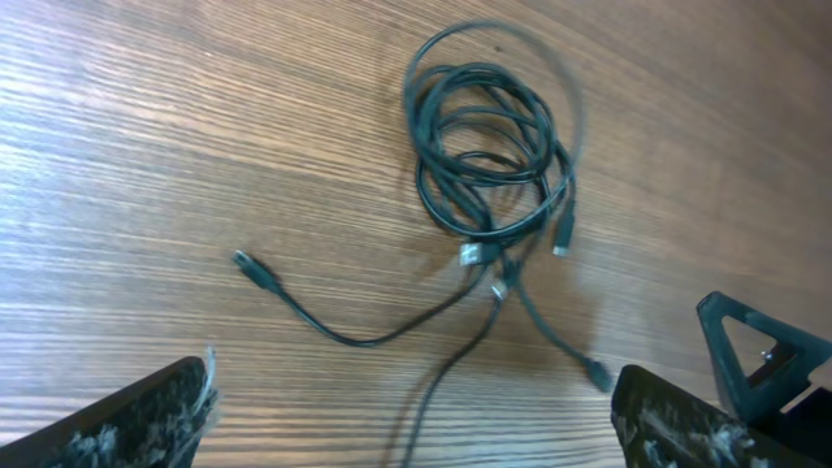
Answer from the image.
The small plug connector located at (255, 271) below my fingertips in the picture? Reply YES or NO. NO
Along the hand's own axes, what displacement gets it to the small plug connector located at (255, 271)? 8.2 cm left, 3.9 cm down, 11.5 cm forward
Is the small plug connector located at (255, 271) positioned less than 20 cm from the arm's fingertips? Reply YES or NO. YES
